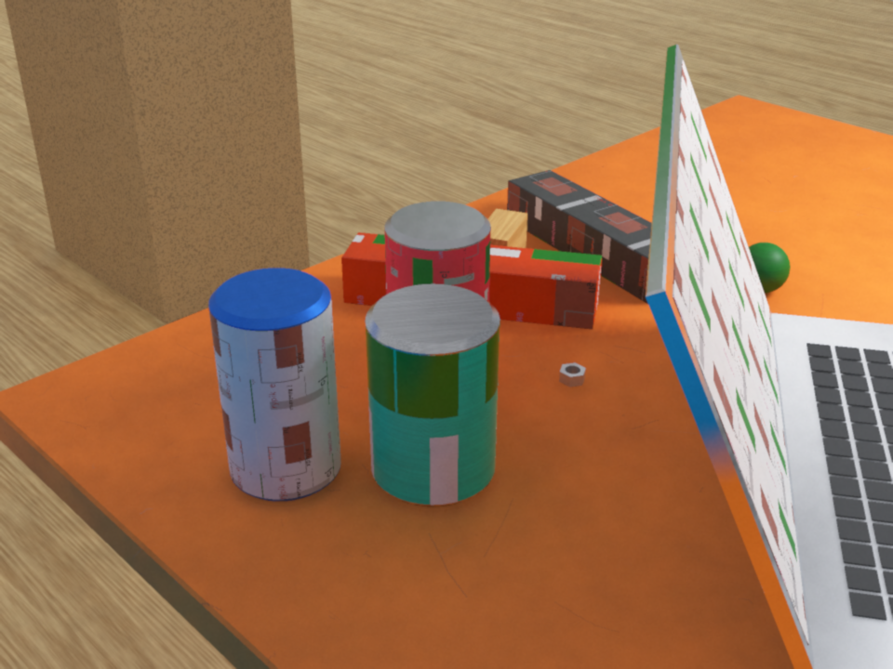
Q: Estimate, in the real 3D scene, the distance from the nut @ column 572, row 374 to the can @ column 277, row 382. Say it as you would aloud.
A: twenty-three centimetres
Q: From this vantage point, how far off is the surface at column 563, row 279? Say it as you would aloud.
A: seventy-seven centimetres
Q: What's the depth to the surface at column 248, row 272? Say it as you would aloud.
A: sixty centimetres
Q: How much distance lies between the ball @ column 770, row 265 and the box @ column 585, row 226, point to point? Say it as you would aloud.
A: fifteen centimetres
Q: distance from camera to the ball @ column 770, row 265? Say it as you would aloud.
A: eighty-one centimetres
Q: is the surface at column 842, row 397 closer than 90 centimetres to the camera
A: yes
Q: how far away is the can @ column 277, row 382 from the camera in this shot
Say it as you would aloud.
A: fifty-seven centimetres
